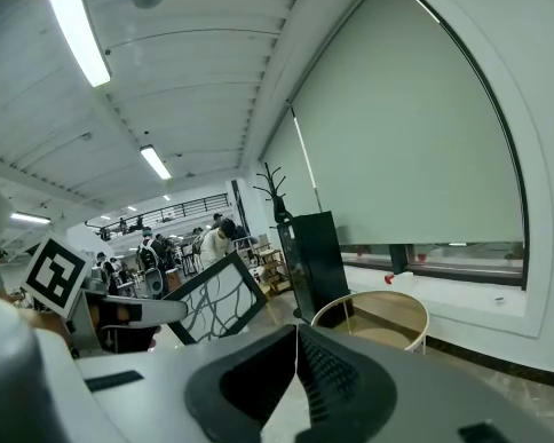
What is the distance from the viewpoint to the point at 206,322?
8.63 inches

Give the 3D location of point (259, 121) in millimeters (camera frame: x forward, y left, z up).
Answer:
(2491, 293, 1509)

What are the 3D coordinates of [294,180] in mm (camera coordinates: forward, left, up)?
(2425, -243, 586)

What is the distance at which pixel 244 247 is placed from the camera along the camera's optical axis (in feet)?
15.700

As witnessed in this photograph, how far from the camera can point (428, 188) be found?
804mm

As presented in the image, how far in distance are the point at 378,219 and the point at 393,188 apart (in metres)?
0.282

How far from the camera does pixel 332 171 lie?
1639 millimetres

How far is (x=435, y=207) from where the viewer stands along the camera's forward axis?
780 millimetres

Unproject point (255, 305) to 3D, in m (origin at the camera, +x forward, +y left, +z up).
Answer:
(0.277, 0.039, -0.143)

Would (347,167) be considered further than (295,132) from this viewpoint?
No

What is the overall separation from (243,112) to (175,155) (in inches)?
59.80

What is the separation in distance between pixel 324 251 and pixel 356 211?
0.467m

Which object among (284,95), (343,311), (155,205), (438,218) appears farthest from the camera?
(155,205)

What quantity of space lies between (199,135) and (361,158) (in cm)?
267.7

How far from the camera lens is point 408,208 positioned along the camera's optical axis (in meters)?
0.963

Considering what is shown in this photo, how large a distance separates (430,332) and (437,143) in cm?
114.7

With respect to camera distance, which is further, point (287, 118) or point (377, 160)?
point (287, 118)

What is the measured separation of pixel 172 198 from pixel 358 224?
5814 millimetres

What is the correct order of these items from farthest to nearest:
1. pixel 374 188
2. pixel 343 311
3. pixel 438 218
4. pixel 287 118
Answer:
pixel 287 118 → pixel 374 188 → pixel 343 311 → pixel 438 218

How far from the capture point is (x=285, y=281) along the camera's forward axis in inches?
110.23

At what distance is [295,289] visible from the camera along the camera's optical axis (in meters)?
1.635

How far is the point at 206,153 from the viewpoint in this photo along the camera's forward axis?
11.245 ft

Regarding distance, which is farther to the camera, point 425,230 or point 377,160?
point 377,160
